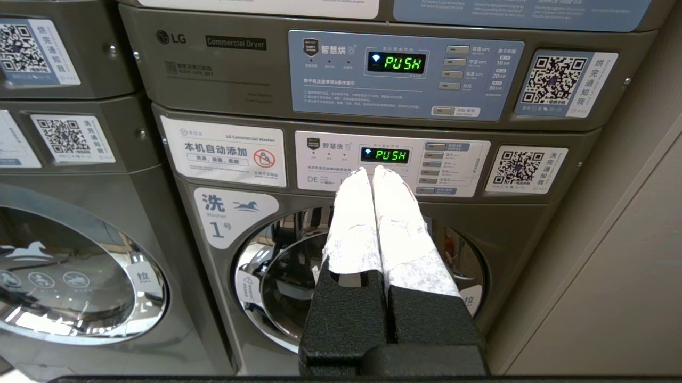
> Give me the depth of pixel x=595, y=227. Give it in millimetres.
About 595 mm from the camera.
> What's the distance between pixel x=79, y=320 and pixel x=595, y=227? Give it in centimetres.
About 116.8 cm.
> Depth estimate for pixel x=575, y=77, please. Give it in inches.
17.2 in, roughly.
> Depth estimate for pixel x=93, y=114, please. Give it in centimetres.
I'd say 52.7 cm.
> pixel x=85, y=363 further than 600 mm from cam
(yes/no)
yes
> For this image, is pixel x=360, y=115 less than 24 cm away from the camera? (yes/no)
no
